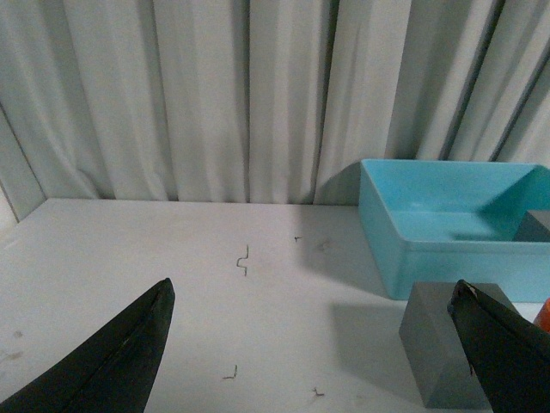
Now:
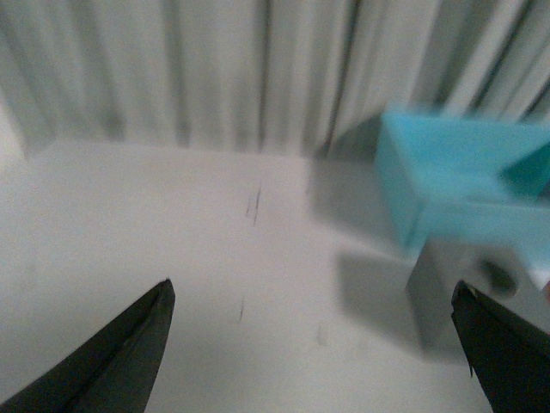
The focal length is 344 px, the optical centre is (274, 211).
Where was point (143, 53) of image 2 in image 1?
[131, 119]
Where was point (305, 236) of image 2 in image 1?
[296, 285]
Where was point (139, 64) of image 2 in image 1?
[128, 128]
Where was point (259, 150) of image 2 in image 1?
[247, 202]
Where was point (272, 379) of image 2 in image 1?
out of view
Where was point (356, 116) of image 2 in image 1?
[337, 165]
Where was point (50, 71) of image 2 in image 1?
[42, 140]
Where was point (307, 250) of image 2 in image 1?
[298, 300]
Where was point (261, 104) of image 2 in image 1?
[246, 159]
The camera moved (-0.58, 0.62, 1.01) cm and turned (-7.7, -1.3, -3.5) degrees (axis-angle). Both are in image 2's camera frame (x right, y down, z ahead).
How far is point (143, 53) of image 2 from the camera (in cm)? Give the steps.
In image 1: (131, 119)
Lens distortion: small
Corrected for the turn = (131, 119) rotated by (7.7, 1.3, 3.5) degrees = (141, 60)
Parallax in y = 60 - 53 = 7 px, too small to triangulate
Estimated depth ~ 52.6 cm
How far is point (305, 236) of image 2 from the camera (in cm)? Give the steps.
In image 1: (296, 285)
Lens distortion: small
Corrected for the turn = (296, 285) rotated by (7.7, 1.3, 3.5) degrees = (300, 239)
Parallax in x = 300 - 305 = -5 px, too small to triangulate
Estimated depth ~ 46.4 cm
